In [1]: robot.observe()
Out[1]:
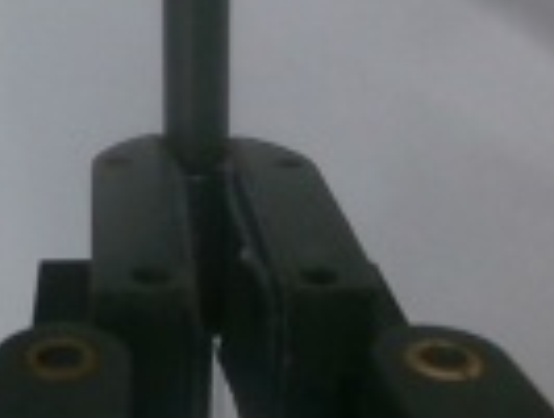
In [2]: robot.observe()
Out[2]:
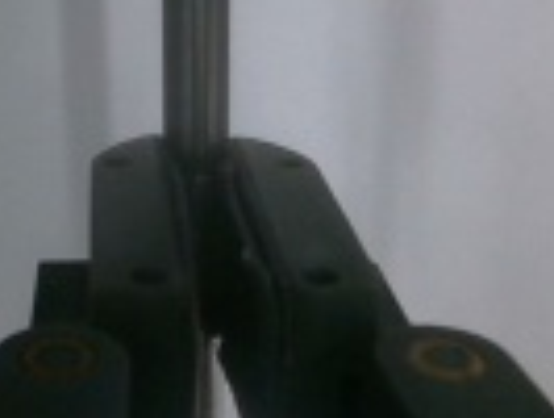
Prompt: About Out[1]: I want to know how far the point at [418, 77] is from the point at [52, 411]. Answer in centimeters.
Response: 14.1 centimeters.

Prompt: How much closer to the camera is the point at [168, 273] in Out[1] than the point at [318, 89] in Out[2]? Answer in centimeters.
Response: 8.3 centimeters.

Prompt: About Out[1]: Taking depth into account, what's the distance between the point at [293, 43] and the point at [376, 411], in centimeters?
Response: 13.3 centimeters.

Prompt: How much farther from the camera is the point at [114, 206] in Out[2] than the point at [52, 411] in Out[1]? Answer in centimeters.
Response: 2.7 centimeters.

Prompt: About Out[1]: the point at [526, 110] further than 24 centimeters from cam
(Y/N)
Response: N.

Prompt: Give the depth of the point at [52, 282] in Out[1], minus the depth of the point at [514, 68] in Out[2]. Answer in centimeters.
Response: -7.6 centimeters.

